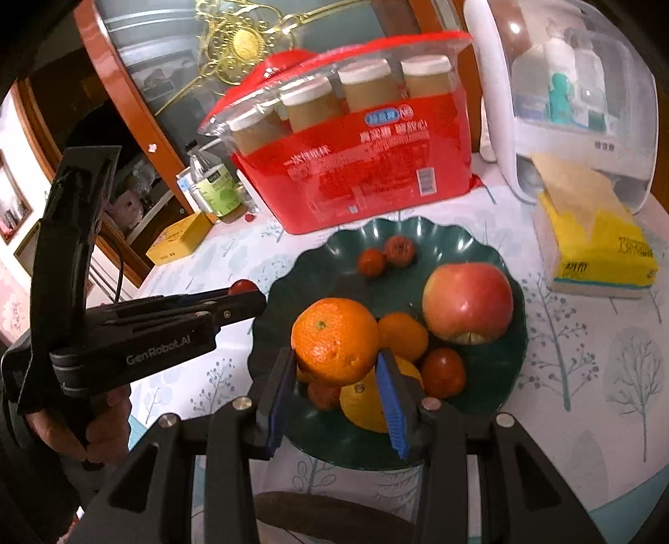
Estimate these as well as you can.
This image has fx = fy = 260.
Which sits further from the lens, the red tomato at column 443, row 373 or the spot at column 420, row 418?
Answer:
the red tomato at column 443, row 373
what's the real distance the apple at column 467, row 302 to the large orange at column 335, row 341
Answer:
9.0 centimetres
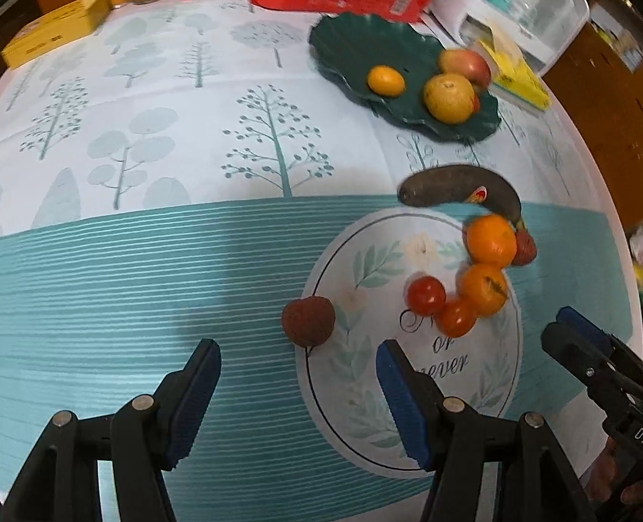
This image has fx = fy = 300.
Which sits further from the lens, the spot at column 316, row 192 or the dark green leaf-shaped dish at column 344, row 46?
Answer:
the dark green leaf-shaped dish at column 344, row 46
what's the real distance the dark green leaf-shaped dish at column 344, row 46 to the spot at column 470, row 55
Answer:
15.1 centimetres
